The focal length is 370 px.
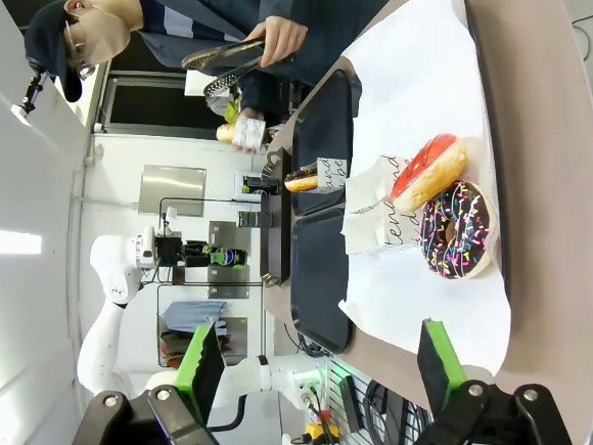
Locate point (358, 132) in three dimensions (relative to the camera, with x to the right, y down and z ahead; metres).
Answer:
(0.090, -0.132, 0.530)

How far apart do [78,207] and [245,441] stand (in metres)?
3.144

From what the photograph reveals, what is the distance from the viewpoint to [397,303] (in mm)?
430

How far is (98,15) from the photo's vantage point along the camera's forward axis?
57.0cm

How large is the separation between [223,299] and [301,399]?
10.366 ft

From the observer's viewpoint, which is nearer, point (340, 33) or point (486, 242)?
point (486, 242)

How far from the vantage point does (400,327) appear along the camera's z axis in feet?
1.378

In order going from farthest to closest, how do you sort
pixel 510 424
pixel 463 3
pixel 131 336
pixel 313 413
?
pixel 131 336, pixel 313 413, pixel 463 3, pixel 510 424

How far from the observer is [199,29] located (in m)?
0.679

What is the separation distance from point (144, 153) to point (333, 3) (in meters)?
3.710

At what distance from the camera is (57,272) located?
10.401 feet

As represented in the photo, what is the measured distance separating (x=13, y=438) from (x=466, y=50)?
348.8 centimetres

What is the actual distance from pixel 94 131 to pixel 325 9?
3884 millimetres

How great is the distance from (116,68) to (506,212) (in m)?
4.375

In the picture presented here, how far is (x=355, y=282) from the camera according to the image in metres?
0.513

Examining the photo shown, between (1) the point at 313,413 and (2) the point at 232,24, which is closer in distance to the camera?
(2) the point at 232,24

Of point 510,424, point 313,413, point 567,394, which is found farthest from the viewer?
point 313,413

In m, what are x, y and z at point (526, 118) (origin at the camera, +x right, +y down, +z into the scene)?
(0.198, -0.091, 0.272)

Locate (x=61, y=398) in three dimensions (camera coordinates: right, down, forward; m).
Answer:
(-2.374, 1.756, 2.938)

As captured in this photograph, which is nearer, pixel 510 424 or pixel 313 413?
pixel 510 424

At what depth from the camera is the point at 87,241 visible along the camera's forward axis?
144.04 inches

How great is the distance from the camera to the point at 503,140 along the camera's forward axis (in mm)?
298

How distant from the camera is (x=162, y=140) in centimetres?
393.3
